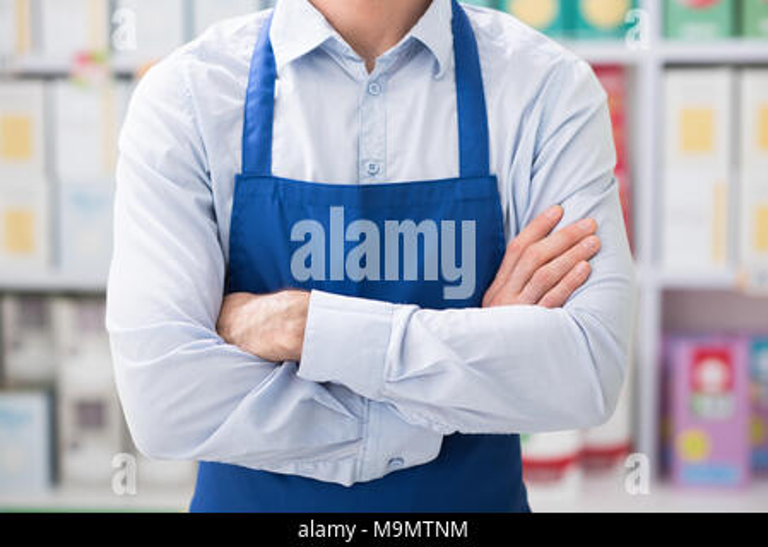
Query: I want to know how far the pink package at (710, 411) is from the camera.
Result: Roughly 2.17 m from the viewpoint.
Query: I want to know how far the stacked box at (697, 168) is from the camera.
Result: Roughly 2.15 m from the viewpoint.
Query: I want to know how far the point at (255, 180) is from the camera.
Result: Roughly 1.40 m from the viewpoint.
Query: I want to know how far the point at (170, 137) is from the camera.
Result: Roughly 1.40 m from the viewpoint.
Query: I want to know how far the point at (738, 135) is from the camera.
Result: Roughly 2.15 m from the viewpoint.
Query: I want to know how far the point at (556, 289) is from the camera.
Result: Roughly 1.39 m from the viewpoint.
